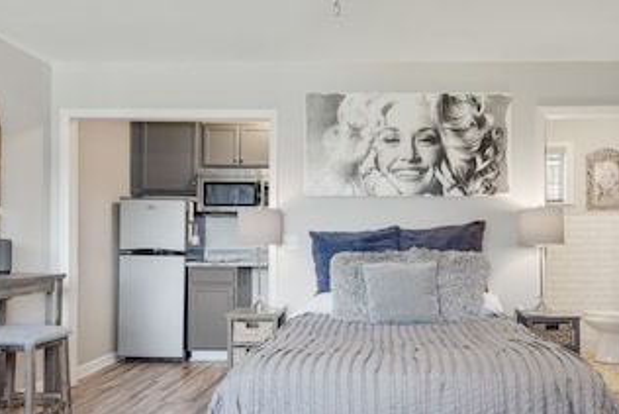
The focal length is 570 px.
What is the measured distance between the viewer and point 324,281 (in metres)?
4.03

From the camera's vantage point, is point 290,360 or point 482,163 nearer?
point 290,360

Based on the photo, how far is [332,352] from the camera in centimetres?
237

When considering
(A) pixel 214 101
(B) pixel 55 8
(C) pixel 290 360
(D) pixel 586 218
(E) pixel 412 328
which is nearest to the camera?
(C) pixel 290 360

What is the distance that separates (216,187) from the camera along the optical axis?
5444 mm

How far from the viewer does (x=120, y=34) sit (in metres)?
4.11

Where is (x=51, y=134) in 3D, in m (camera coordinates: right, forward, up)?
(-1.96, 4.74, 0.54)

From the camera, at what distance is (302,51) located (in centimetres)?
432

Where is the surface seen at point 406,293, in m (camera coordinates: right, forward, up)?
(0.57, 3.25, -0.50)

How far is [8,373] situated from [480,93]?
3.71 meters

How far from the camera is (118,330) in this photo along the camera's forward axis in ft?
17.9

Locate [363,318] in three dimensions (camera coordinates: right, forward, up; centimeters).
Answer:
(33, 336, -67)

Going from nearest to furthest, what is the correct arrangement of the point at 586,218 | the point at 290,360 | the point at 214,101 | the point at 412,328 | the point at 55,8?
the point at 290,360 < the point at 412,328 < the point at 55,8 < the point at 214,101 < the point at 586,218

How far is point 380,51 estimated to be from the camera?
14.0 feet

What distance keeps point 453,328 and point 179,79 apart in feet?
9.56

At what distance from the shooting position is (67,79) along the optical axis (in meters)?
4.78

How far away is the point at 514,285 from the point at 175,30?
9.69 ft

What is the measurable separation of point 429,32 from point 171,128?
2778 mm

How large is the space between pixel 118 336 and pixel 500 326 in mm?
3786

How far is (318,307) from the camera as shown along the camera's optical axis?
3.69m

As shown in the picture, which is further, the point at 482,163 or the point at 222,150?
the point at 222,150

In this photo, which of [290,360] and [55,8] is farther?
[55,8]

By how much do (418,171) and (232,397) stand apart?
2.61 m
